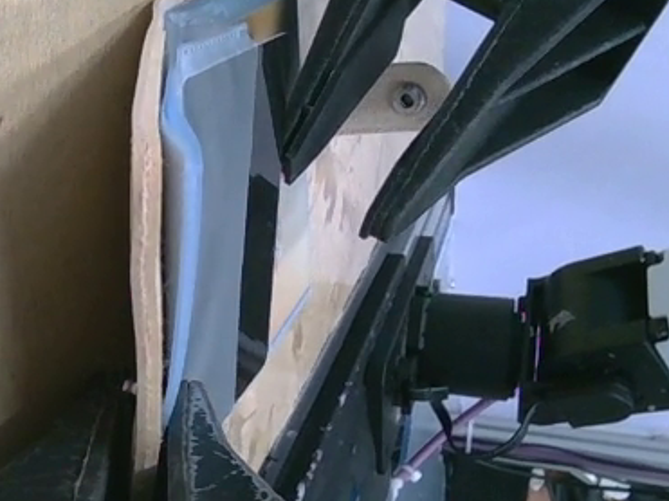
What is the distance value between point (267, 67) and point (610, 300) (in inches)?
12.39

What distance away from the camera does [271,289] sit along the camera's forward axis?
9.41 inches

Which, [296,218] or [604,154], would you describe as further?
[604,154]

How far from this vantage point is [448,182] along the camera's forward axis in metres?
0.193

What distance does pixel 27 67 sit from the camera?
11.6 centimetres

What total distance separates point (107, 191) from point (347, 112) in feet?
0.259

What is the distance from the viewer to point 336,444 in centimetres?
34.3

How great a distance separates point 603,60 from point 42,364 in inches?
6.27

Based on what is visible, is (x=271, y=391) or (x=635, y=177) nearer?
(x=271, y=391)

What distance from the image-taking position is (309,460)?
312 mm

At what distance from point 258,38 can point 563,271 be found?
34.0 cm

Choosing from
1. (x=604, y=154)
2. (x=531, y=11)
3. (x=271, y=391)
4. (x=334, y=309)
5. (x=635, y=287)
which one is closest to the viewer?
(x=531, y=11)

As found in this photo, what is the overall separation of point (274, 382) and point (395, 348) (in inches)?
7.30

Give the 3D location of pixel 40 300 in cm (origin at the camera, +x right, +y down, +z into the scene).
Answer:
(-5.0, 0.8, 12.5)

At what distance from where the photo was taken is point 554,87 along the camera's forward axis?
0.687ft

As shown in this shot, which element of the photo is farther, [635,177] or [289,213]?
[635,177]

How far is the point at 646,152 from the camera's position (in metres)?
0.722

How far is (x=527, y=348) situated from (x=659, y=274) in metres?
0.078

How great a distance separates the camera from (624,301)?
0.451 m

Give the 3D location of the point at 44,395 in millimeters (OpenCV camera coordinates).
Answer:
(-51, 25, 128)

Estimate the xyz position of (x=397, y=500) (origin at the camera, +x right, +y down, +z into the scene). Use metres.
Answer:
(0.040, 0.170, 0.540)

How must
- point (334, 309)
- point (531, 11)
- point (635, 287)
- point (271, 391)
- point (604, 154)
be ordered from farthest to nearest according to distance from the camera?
point (604, 154) → point (635, 287) → point (334, 309) → point (271, 391) → point (531, 11)

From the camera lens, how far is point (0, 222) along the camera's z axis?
0.368 feet
